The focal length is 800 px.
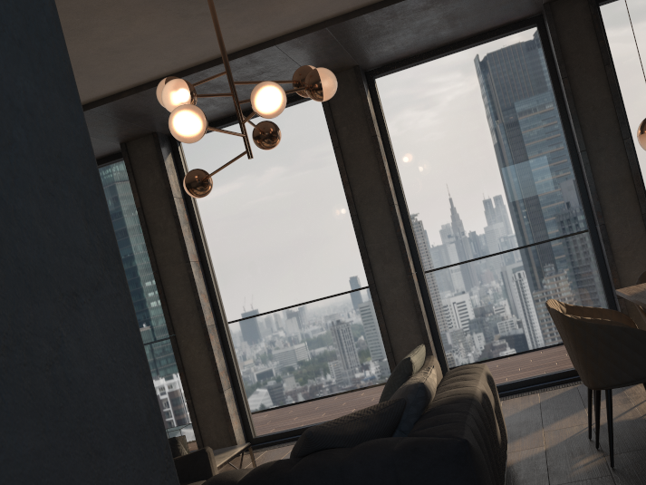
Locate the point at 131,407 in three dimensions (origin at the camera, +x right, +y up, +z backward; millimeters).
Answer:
(-171, -148, -709)

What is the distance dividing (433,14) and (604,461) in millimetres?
3486

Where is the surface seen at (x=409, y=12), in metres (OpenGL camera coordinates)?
(0.62, 1.63, -5.85)

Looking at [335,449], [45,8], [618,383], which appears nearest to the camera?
[45,8]

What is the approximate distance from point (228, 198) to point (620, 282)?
3.48 m

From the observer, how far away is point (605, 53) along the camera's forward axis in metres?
6.37

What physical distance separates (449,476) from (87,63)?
149 inches

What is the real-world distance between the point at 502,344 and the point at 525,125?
6.10 ft

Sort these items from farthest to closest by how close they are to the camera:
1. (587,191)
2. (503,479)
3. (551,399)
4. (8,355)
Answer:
1. (587,191)
2. (551,399)
3. (503,479)
4. (8,355)

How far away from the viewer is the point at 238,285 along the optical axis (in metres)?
7.40

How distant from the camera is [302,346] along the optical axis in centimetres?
725

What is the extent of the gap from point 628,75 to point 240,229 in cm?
355

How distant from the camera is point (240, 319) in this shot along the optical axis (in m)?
7.40

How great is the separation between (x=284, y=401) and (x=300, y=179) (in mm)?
2033

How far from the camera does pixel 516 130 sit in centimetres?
681

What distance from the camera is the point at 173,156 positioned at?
7.50 m

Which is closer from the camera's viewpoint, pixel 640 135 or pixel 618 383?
pixel 618 383

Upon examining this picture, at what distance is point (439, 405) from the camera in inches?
139

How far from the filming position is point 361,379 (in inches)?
280

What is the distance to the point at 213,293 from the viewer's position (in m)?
7.42

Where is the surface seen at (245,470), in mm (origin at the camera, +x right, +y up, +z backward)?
(-318, -925, -3198)

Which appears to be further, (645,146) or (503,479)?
(645,146)

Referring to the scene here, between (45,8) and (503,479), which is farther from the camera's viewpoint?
(503,479)
